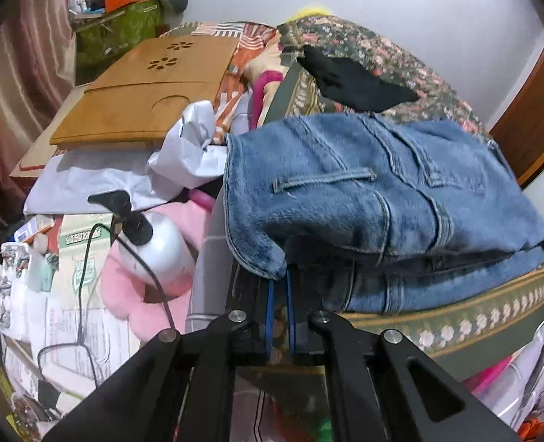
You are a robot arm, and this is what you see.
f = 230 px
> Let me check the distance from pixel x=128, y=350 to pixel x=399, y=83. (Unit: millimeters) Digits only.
794
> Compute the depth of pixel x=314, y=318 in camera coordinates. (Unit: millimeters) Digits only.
74
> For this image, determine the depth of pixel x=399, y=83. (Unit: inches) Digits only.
18.1
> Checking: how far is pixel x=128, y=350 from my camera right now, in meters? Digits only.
0.209
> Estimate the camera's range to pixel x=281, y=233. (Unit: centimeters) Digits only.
10.1
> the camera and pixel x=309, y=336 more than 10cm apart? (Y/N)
N.
